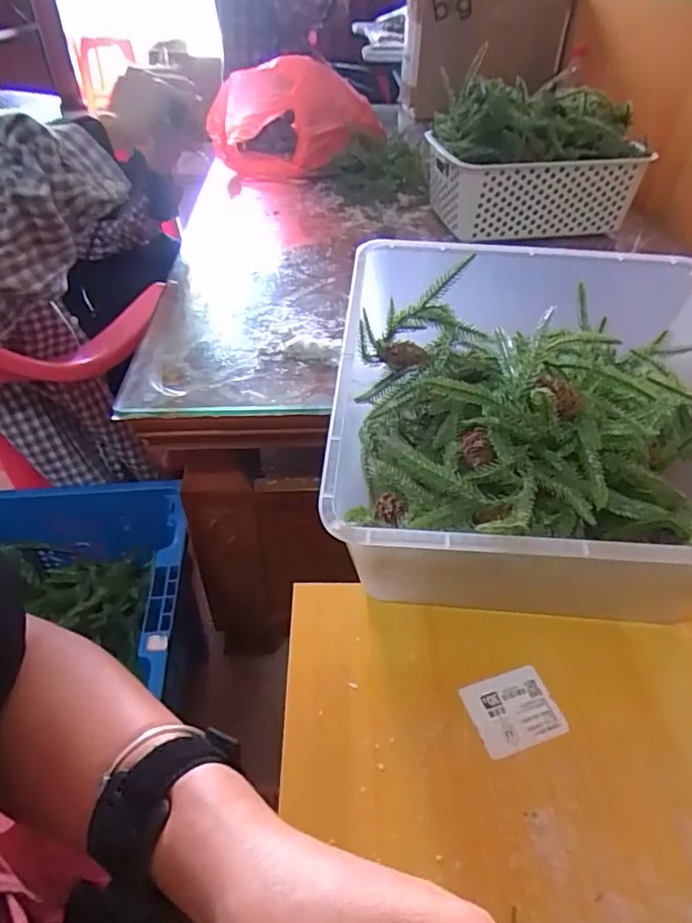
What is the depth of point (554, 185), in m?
0.84
